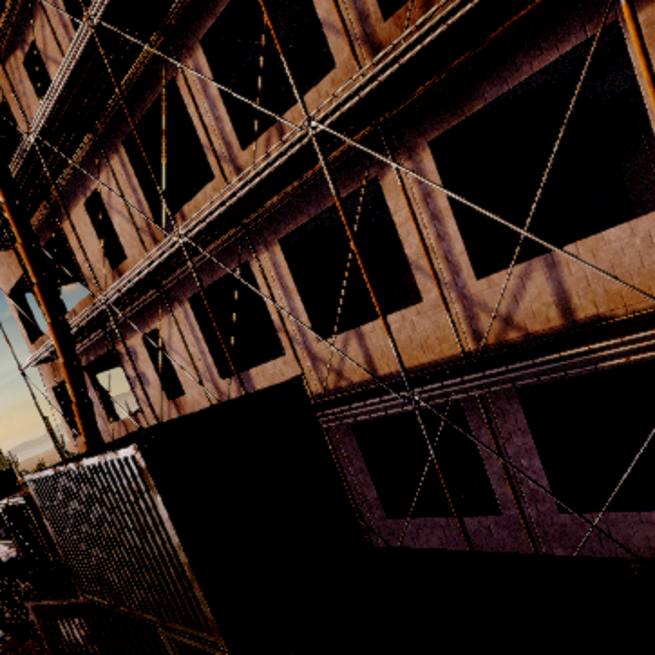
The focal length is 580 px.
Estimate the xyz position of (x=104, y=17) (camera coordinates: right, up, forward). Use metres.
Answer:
(-3.96, 5.45, 11.44)

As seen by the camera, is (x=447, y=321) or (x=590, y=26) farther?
(x=447, y=321)

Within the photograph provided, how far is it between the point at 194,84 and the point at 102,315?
6.89 meters

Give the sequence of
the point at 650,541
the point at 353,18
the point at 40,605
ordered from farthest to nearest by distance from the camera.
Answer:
the point at 40,605 → the point at 353,18 → the point at 650,541

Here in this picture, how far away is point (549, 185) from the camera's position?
12352 mm

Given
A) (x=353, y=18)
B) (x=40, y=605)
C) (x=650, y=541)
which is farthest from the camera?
(x=40, y=605)

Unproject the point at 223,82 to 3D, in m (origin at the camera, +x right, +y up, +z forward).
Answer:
(-2.00, 4.71, 12.23)

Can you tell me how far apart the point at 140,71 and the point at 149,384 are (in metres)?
8.49

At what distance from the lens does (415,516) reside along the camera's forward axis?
37.3ft

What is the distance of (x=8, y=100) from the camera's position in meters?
18.7

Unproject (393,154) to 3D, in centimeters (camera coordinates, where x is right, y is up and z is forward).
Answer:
(105, 260, 930)

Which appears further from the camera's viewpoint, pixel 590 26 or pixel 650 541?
pixel 650 541

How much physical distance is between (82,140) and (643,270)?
13.6 metres

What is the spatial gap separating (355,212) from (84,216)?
8042mm

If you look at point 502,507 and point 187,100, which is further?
point 187,100

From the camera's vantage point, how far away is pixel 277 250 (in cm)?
1208

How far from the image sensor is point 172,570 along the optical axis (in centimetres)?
687

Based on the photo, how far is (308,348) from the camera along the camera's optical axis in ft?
40.0

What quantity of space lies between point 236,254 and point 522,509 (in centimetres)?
794

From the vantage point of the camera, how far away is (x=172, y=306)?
15.5 meters

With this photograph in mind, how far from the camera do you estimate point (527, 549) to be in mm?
9521

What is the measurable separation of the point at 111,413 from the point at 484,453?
14.3 metres

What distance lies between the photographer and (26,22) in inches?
655
